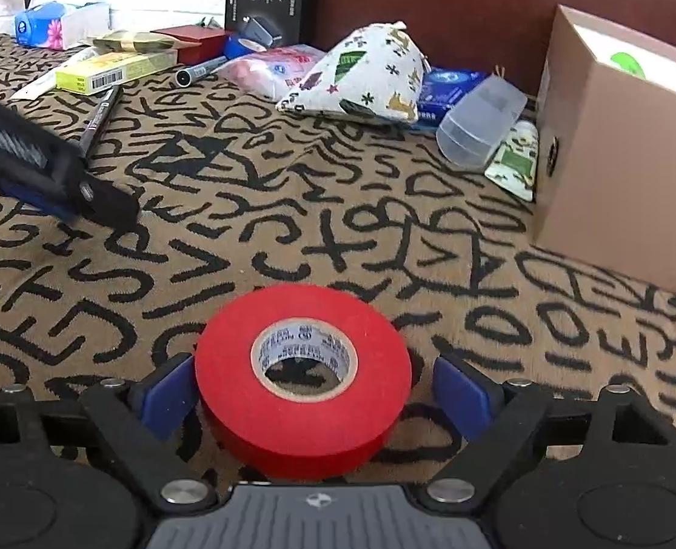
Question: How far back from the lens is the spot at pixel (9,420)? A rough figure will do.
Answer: 7 cm

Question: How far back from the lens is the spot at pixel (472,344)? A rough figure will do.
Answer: 19 cm

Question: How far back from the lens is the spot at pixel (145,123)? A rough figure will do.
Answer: 32 cm

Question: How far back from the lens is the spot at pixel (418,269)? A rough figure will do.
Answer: 22 cm

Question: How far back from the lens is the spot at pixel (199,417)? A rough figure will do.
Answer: 15 cm

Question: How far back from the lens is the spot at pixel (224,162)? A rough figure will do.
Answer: 28 cm

